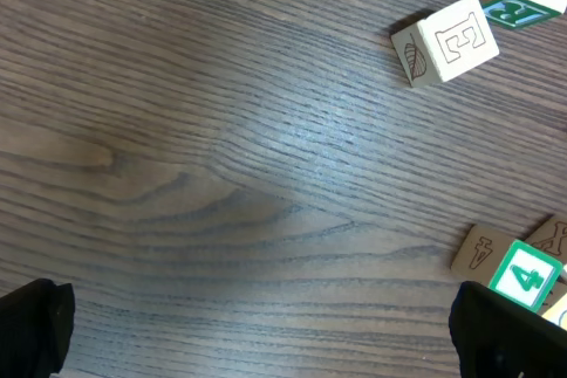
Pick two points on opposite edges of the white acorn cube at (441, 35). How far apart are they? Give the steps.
Actual span ≈ 3.0 cm
Edges: (431, 15), (460, 73)
Span in pixels = √((460 − 431)² + (73 − 15)²) = 65 px
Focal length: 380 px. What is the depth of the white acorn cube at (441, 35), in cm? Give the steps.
Distance = focal length × actual span ÷ span in pixels = 380 × 3.0 ÷ 65 = 17.5 cm
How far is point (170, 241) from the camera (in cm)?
20.2
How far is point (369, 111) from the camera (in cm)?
20.4
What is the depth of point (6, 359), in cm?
7.4
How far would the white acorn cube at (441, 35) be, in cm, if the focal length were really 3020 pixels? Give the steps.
Distance = focal length × actual span ÷ span in pixels = 3020 × 3.0 ÷ 65 = 139.4 cm
